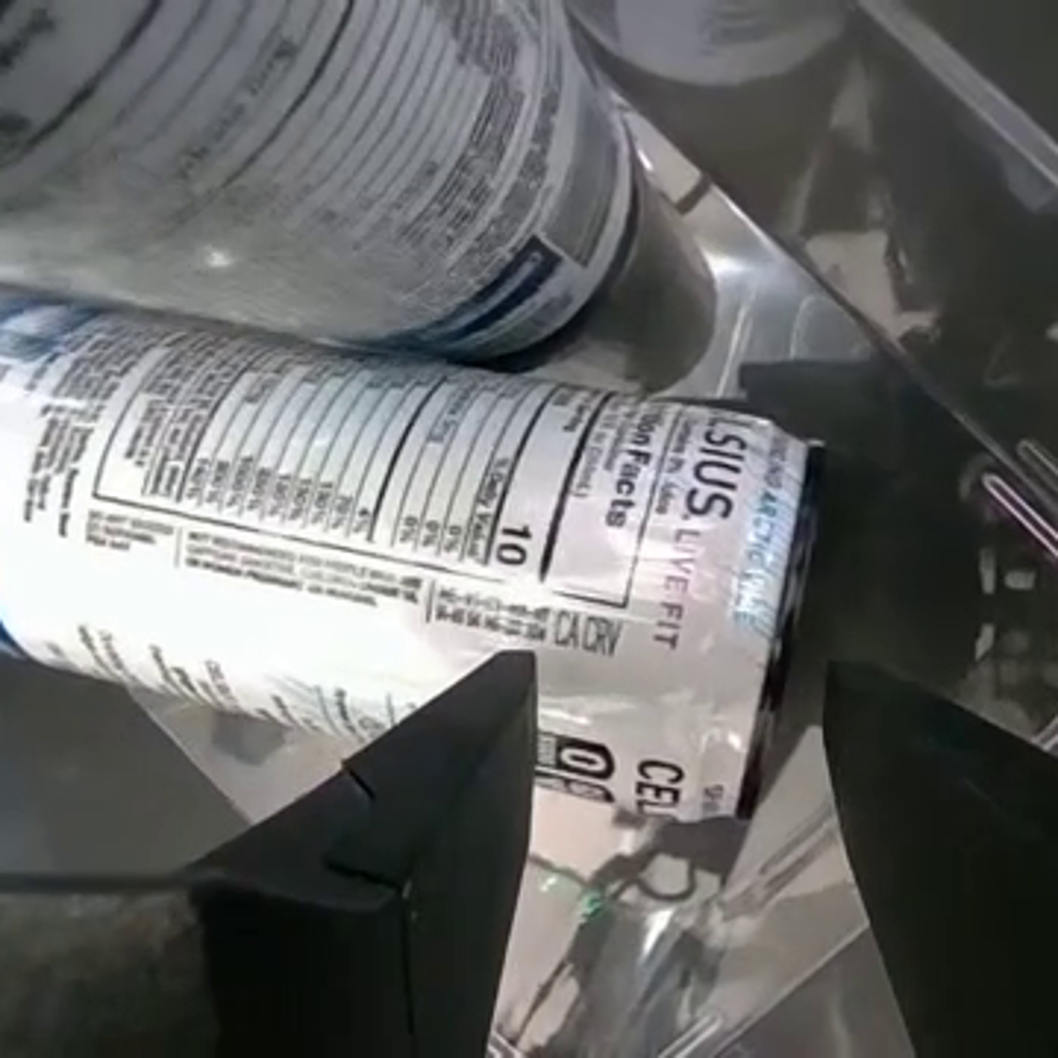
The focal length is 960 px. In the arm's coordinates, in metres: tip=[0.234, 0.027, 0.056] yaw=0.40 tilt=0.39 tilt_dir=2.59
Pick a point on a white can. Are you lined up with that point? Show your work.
White can: at (257, 524)
Going straight down, the gripper lands at: (684, 705)
Error right in the image: about -0.052 m
Error up in the image: about 0.021 m
Image right, in the arm's axes = (cos(yaw), sin(yaw)) = (cos(0.40), sin(0.40)) = (0.921, 0.389)
Image up, in the arm's axes = (-sin(yaw), cos(yaw)) = (-0.389, 0.921)
Move = error right * image right + error up * image up = -0.052 * (0.921, 0.389) + 0.021 * (-0.389, 0.921) = (-0.056, -0.001) m
Target = tip + move = (0.234, 0.027) + (-0.056, -0.001) = (0.178, 0.026) m
Length of the move = sqrt((-0.056)^2 + (-0.001)^2) = 0.056 m
Lined up (within 0.02 m)? 0.056 >= 0.02, so no
